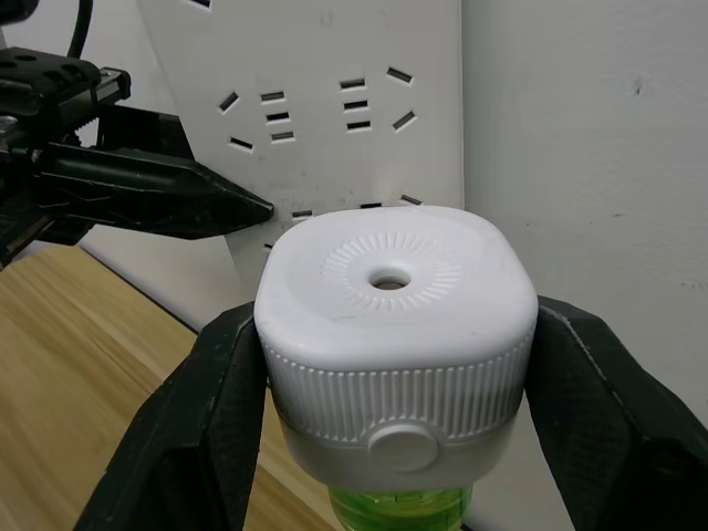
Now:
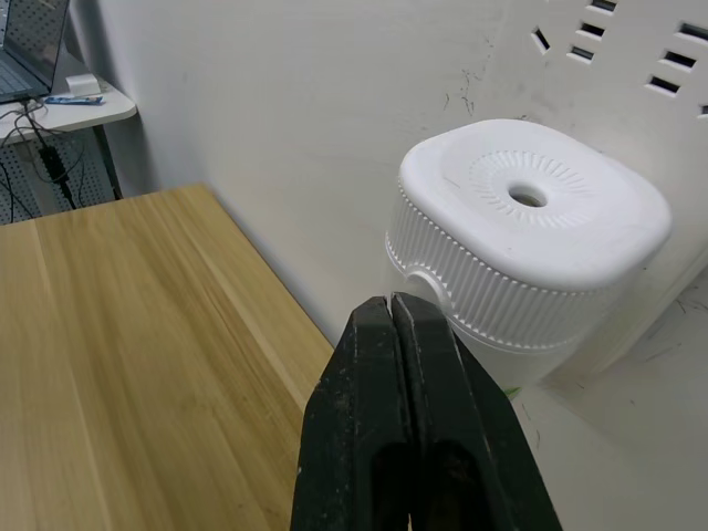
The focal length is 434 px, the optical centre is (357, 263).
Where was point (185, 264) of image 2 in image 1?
[66, 323]
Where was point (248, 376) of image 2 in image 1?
hidden
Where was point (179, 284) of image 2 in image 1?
[65, 343]
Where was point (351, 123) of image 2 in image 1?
hidden
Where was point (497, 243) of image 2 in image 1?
moved
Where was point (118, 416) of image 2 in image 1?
[32, 482]
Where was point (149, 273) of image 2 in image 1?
[31, 342]
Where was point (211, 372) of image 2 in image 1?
[115, 412]
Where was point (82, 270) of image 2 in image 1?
out of view
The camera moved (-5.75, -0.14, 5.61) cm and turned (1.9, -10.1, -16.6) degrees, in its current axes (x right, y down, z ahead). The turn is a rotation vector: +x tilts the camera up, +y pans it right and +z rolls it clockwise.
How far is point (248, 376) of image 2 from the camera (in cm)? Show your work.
Match in image 1: hidden, so can't triangulate
Depth ≈ 35.7 cm
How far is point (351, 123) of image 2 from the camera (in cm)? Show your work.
Match in image 1: hidden, so can't triangulate
Depth ≈ 26.7 cm
